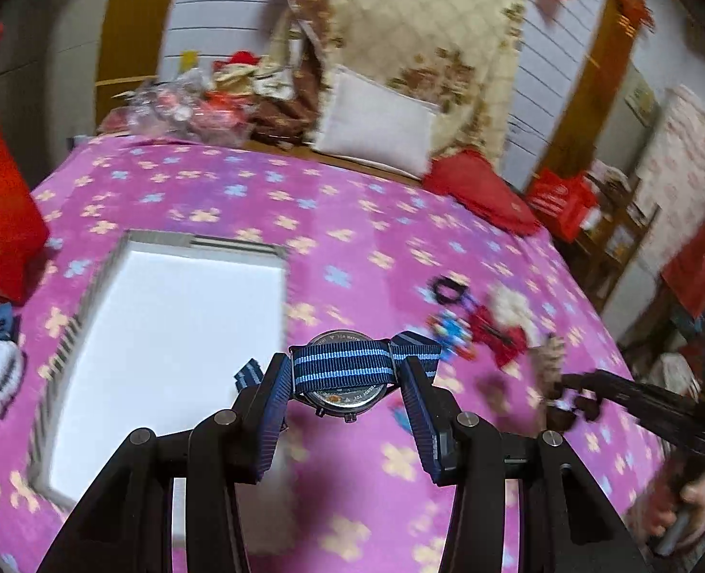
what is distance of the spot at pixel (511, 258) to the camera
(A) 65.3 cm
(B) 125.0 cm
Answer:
A
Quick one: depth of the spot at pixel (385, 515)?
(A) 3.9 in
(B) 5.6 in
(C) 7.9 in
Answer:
C
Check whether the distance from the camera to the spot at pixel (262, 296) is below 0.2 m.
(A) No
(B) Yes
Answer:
A
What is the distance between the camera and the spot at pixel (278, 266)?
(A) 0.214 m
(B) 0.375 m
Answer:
B
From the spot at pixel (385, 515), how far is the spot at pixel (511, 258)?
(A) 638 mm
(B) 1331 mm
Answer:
A
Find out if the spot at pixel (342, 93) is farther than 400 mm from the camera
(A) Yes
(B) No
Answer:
A
